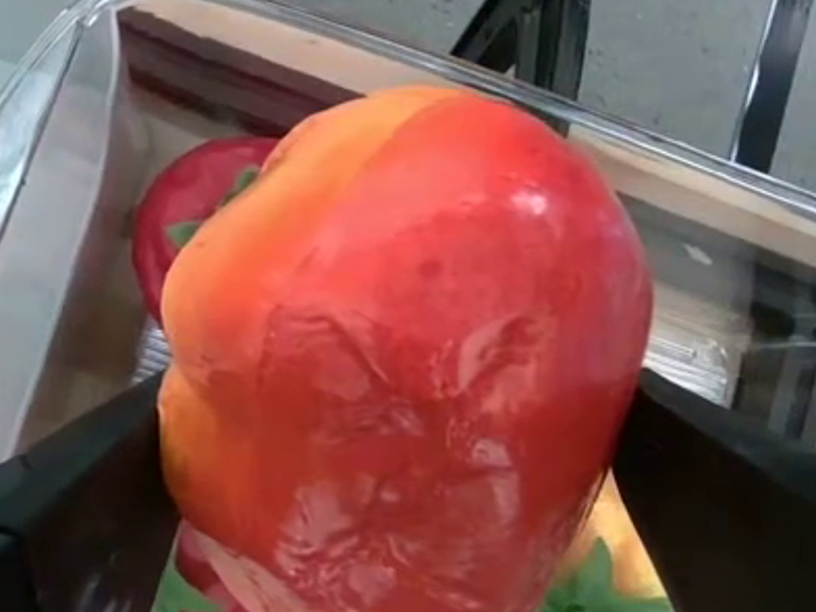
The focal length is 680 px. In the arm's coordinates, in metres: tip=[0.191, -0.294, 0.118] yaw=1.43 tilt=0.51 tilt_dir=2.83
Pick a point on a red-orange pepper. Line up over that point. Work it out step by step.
Red-orange pepper: pixel (401, 364)
Where the gripper would land: (401, 398)
Error right in the image ≈ -0.007 m
Error up in the image ≈ 0.005 m
Image right, in the arm's axes = (cos(yaw), sin(yaw)) = (cos(1.43), sin(1.43)) = (0.140, 0.990)
Image up, in the arm's axes = (-sin(yaw), cos(yaw)) = (-0.990, 0.140)
Move = error right × image right + error up × image up = -0.007 × (0.140, 0.990) + 0.005 × (-0.990, 0.140) = (-0.006, -0.006) m
Goal = tip + move = (0.191, -0.294) + (-0.006, -0.006) = (0.185, -0.300) m
Distance to move = √((-0.006)² + (-0.006)²) = 0.008 m
Lined up before the move (within 0.02 m)? 0.008 < 0.02, so yes
